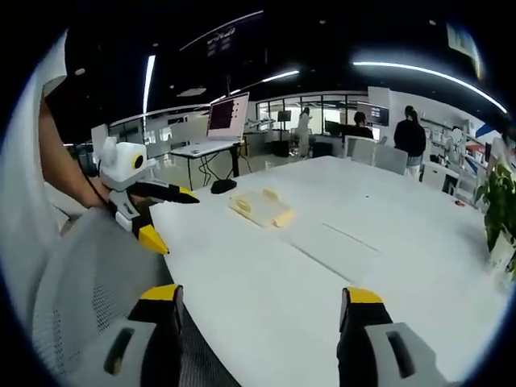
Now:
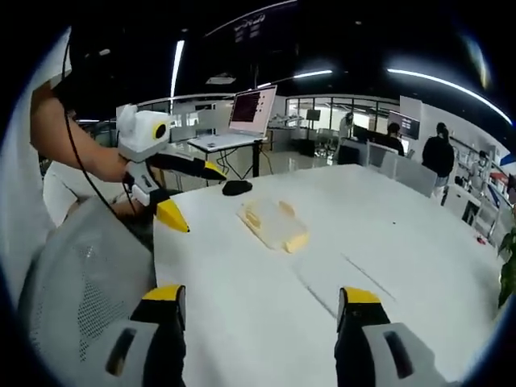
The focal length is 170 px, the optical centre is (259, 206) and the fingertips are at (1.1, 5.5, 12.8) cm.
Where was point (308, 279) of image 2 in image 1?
[300, 244]
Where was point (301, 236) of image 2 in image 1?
[287, 213]
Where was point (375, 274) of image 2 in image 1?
[360, 237]
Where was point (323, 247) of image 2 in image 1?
[308, 220]
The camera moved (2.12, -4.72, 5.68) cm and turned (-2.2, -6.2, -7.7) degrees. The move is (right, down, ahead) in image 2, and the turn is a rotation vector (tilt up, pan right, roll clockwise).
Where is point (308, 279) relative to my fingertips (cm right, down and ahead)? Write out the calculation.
Match in image 1: (300, 244)
Lens distortion: too large to triangulate
Depth by eye ≈ 25.6 cm
Right of the camera ≈ 8.2 cm
Down from the camera ≈ 12.2 cm
From the fingertips = (right, down, depth) - fingertips = (8.2, 12.2, 25.6) - (1.1, 5.5, 12.8) = (7.1, 6.7, 12.8) cm
Between the fingers? no
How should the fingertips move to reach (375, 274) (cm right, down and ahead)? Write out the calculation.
Match in image 1: (360, 237)
Lens distortion: too large to triangulate
Depth by eye ≈ 24.6 cm
Right of the camera ≈ 21.9 cm
Down from the camera ≈ 12.9 cm
From the fingertips = (right, down, depth) - fingertips = (21.9, 12.9, 24.6) - (1.1, 5.5, 12.8) = (20.8, 7.4, 11.8) cm
Between the fingers? no
